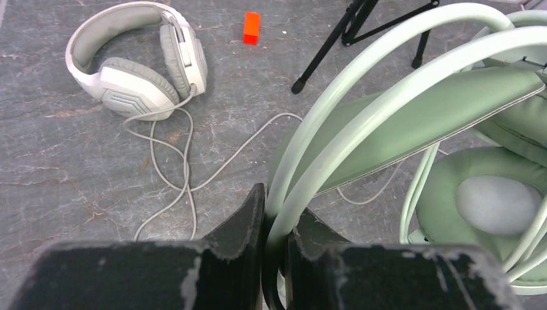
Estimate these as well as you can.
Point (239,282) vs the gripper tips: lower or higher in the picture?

Lower

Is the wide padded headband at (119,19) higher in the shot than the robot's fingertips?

Yes

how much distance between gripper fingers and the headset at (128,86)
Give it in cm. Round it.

Approximately 29 centimeters

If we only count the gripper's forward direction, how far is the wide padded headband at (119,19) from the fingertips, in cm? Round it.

Approximately 37 centimeters

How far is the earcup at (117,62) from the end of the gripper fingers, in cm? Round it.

Approximately 32 centimeters

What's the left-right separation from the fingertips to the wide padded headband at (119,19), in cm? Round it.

Left 25 centimeters

